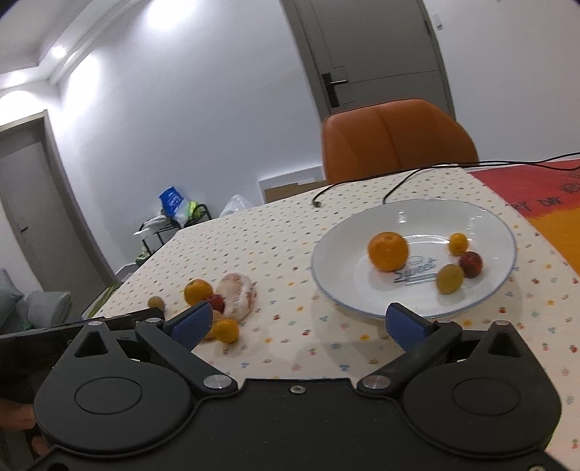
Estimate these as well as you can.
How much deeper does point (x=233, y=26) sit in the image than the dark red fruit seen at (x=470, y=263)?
1134 mm
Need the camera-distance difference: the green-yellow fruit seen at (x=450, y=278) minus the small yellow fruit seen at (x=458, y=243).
-39 mm
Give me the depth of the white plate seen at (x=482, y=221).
245 mm
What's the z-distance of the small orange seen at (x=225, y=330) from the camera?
242 mm
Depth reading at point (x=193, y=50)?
1441 mm
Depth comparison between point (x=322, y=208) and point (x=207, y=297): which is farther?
point (x=322, y=208)
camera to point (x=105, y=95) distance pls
1634 mm
